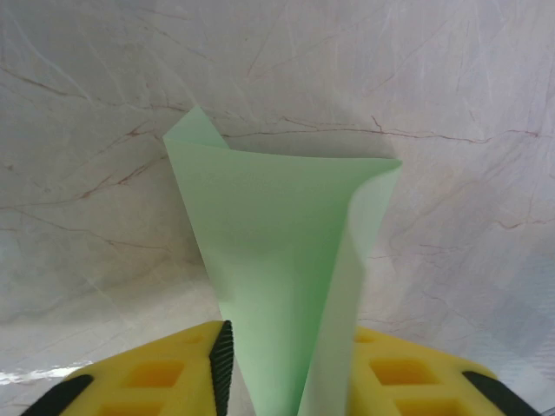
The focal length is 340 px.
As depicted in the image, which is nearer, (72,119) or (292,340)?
(72,119)

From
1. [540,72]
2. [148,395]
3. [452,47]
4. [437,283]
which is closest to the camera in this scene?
[148,395]

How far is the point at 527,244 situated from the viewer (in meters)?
0.206

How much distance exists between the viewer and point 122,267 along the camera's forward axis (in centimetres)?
9.1

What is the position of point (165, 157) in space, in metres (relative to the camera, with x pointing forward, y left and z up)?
(0.084, 0.028, 0.012)

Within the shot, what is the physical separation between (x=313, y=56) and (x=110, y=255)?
75mm

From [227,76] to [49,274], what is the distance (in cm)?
6.5

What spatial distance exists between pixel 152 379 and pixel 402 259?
115 mm

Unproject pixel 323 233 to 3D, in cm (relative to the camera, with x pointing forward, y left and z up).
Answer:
(11.3, -1.5, -0.8)

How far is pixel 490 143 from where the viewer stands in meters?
0.144

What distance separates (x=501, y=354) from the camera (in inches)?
10.83

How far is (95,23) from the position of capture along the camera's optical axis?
6.6 centimetres

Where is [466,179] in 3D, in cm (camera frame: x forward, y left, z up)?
(14.7, -8.2, 1.2)

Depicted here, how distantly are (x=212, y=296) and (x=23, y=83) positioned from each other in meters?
0.075

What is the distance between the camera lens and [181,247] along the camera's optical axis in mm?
97

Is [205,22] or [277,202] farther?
[277,202]

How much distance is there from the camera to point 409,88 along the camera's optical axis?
0.111 meters

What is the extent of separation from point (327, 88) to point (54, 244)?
0.082 m

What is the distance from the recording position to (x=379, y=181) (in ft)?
0.390

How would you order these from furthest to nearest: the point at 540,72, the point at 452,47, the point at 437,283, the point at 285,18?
the point at 437,283
the point at 540,72
the point at 452,47
the point at 285,18

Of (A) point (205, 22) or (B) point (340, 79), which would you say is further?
(B) point (340, 79)

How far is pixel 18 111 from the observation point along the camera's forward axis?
6.7 cm

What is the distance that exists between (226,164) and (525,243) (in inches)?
7.88
